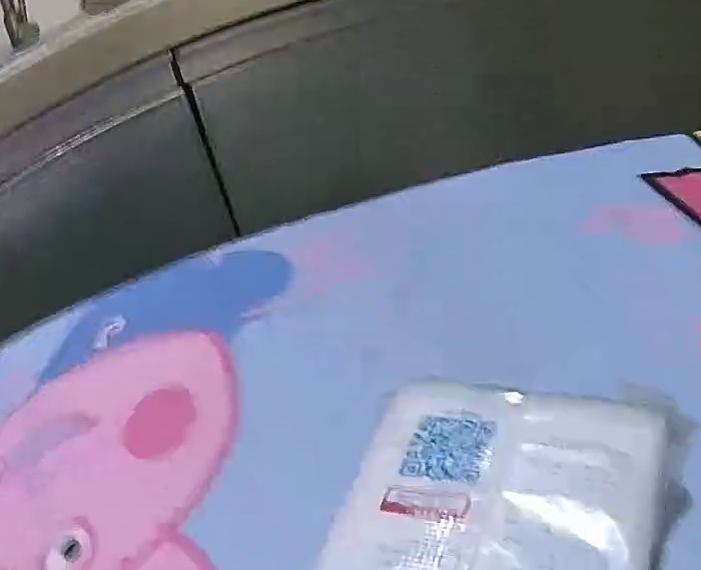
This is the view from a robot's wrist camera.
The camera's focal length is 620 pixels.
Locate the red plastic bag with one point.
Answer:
No red plastic bag visible.
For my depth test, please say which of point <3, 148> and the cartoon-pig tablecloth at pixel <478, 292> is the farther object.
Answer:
Point <3, 148>.
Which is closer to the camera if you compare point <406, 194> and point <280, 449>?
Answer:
Point <280, 449>.
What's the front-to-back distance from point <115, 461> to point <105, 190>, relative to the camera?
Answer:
Around 0.306m.
